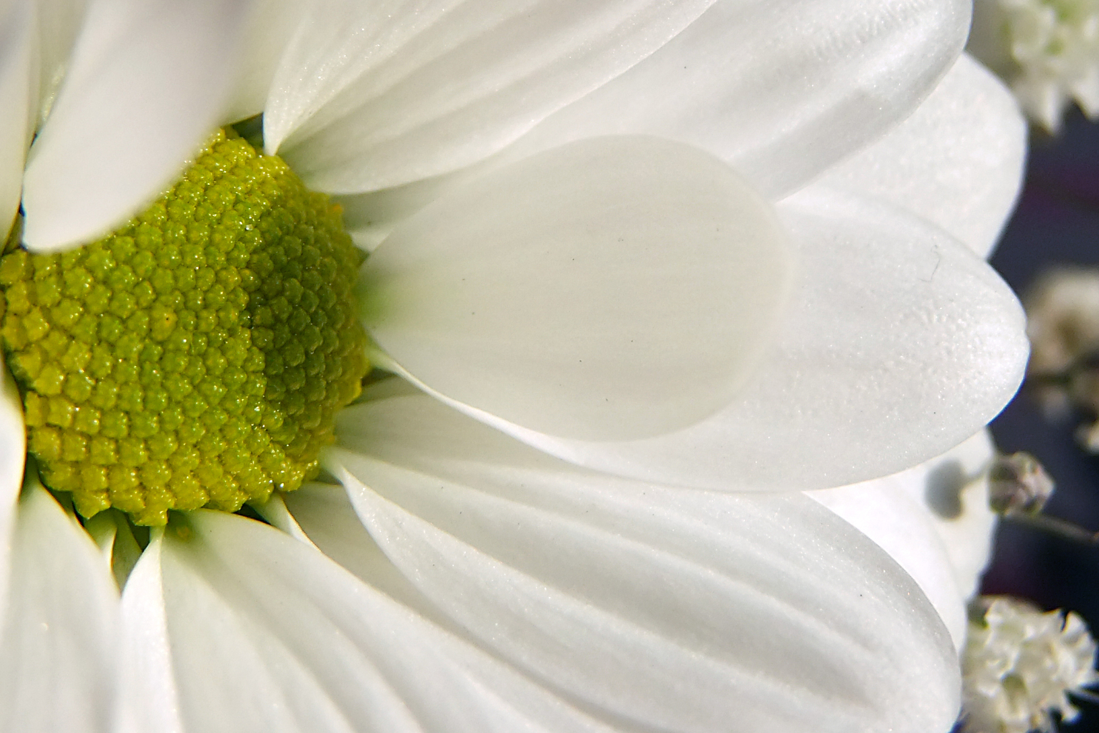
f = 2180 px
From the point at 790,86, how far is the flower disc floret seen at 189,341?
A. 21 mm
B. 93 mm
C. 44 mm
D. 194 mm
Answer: A.
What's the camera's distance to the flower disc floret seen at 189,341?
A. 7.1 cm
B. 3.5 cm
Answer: A.
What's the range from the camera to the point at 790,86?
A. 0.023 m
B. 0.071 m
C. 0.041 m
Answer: B.
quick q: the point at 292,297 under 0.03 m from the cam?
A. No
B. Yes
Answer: A.
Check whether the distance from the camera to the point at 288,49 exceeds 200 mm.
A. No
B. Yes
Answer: A.
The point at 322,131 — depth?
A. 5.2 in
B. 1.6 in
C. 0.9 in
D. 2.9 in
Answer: D.
